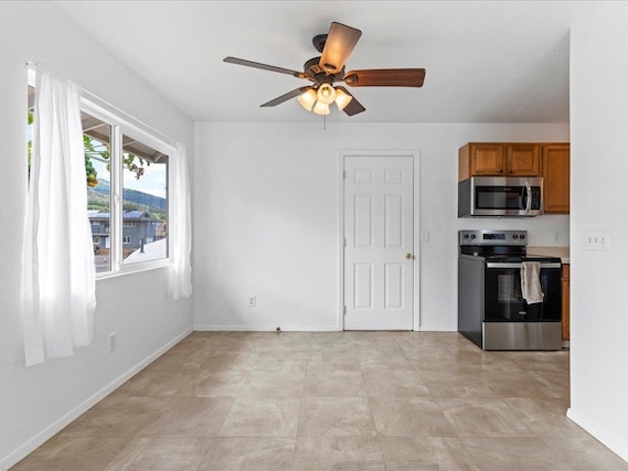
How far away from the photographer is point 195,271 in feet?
16.1

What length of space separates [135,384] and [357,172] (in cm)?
309

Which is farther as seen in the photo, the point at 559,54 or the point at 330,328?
the point at 330,328

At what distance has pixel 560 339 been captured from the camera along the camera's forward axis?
4.06m

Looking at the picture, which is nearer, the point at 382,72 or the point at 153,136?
the point at 382,72

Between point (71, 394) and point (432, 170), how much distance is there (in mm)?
3991

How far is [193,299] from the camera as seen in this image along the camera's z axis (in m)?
4.88

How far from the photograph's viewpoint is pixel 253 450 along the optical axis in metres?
2.19

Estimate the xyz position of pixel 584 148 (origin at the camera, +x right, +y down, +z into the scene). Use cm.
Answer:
(160, -51, 242)

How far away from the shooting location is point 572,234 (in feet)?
8.32

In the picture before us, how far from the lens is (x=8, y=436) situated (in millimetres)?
2058

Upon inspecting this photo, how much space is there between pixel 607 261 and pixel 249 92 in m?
3.04

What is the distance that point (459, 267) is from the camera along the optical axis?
4728mm

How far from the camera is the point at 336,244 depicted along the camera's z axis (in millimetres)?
4846

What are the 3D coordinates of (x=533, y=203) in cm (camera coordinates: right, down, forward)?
(232, -34, 434)

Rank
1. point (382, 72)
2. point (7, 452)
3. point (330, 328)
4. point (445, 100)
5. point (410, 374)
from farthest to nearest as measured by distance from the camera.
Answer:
point (330, 328) > point (445, 100) > point (410, 374) > point (382, 72) > point (7, 452)

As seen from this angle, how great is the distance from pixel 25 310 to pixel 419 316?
3.81m

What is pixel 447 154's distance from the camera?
15.8 ft

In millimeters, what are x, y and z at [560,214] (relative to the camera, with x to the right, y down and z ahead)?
(2754, -235, 4590)

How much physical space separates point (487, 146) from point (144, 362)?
12.9 ft

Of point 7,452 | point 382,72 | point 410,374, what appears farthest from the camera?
point 410,374

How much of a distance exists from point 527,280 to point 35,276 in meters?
3.92
